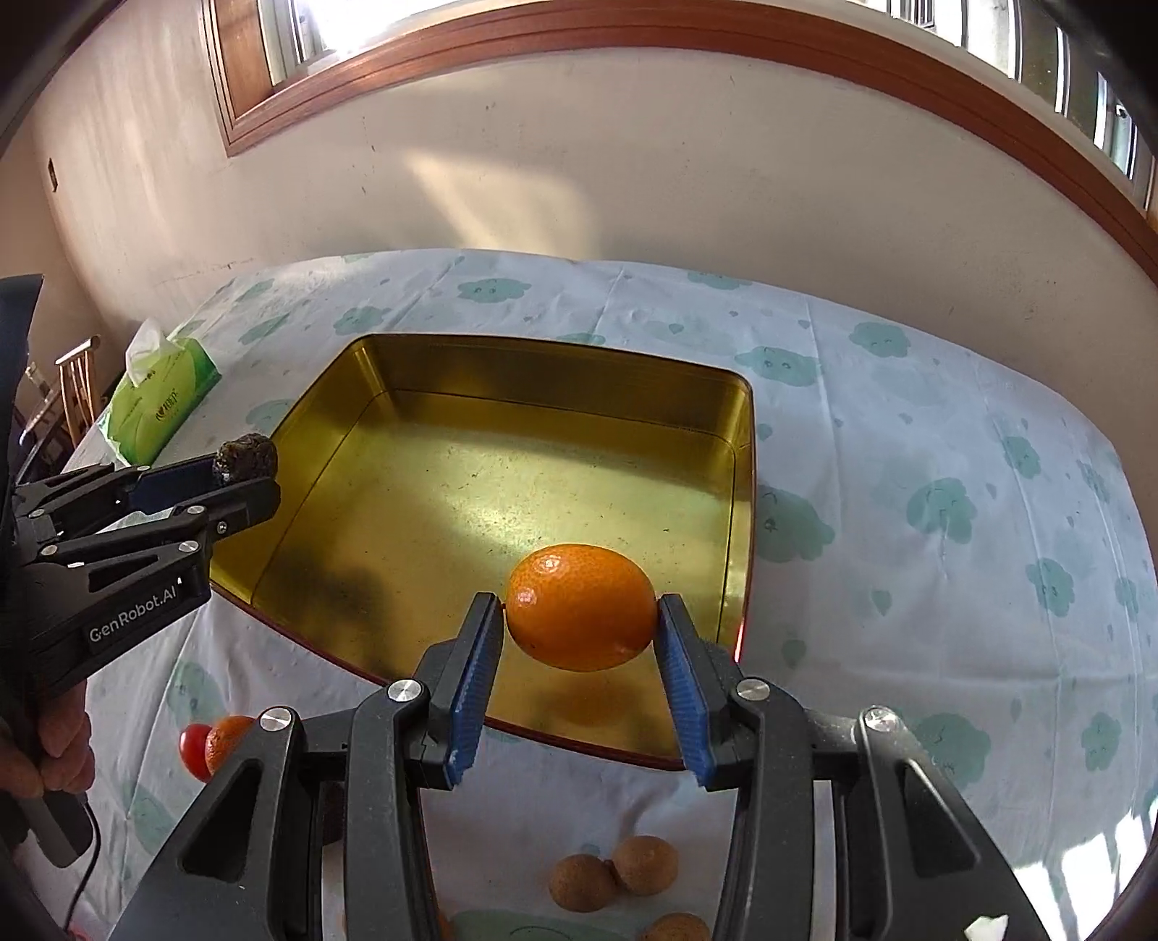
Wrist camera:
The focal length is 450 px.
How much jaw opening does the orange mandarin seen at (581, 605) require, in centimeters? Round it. Approximately 4 centimeters.
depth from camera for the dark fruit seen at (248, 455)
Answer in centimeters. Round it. I'd say 15 centimeters.
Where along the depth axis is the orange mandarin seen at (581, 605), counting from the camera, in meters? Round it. It's 0.10 meters away.
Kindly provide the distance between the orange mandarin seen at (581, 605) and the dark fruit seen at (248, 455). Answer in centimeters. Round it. Roughly 16 centimeters in a straight line.
